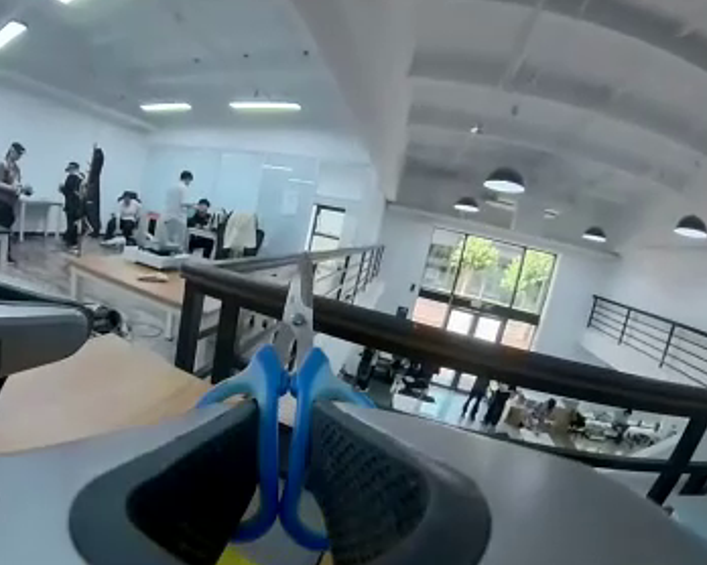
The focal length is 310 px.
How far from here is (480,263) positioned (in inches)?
261.69

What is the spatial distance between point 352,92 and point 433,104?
334.3cm

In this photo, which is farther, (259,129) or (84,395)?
(259,129)

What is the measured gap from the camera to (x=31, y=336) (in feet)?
0.29

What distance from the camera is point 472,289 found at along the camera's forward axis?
22.277 feet

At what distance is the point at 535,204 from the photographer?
601.0 cm

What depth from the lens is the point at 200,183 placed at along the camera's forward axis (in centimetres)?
517.9

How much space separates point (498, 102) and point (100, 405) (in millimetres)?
5337

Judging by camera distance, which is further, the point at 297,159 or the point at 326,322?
the point at 297,159

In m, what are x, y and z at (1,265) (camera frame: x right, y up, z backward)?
(-2.787, 0.069, -1.479)

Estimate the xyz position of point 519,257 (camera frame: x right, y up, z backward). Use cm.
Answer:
(357.7, 49.3, -645.5)

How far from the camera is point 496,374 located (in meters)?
0.68

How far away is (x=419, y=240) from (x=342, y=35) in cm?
574.3

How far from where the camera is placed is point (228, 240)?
2.93 meters

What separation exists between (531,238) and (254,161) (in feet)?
19.02

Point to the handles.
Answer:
(269, 423)

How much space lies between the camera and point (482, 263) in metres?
6.64

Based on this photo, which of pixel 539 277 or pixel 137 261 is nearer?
pixel 137 261
